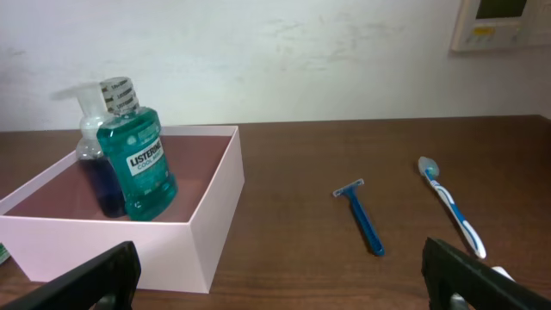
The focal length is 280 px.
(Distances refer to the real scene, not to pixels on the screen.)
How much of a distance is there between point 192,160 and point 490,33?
58.8cm

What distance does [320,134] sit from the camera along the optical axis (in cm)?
56.5

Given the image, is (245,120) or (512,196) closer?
(512,196)

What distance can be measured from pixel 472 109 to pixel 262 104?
46.4 cm

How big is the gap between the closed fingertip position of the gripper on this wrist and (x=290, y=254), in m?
0.224

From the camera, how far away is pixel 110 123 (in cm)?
30.0

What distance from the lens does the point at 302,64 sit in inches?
22.39

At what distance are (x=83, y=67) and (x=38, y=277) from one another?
46.1 cm

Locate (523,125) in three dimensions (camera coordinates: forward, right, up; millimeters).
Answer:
(566, 511, 59)

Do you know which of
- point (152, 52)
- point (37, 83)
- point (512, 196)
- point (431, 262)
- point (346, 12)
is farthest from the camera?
point (37, 83)

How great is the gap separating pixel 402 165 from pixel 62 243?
0.452 metres

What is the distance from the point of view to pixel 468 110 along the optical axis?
613 mm

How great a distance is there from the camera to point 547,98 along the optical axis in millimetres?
597

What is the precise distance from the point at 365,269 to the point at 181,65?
50.6cm

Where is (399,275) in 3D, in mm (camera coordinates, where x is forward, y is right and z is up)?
(276, 126, -120)

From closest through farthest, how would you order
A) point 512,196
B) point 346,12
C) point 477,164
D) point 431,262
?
1. point 431,262
2. point 512,196
3. point 477,164
4. point 346,12

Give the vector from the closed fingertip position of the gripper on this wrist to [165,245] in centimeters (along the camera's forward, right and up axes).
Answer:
(13.6, -8.9, -4.1)

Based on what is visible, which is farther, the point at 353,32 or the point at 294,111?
the point at 294,111

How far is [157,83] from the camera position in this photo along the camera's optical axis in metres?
0.596

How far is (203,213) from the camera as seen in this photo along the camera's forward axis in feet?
0.811

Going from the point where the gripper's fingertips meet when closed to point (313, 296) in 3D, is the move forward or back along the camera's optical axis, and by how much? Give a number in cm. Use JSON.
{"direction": "forward", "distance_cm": 16.5}

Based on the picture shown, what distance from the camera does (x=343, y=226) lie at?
1.110 ft

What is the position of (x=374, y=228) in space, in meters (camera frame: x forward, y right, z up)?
(0.333, 0.121, -0.089)

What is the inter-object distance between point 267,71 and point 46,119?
52.9 centimetres

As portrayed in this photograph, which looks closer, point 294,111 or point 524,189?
point 524,189

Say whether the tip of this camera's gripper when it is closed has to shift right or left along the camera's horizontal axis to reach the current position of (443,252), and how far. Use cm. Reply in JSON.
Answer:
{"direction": "right", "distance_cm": 4.9}

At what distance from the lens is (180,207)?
1.259 ft
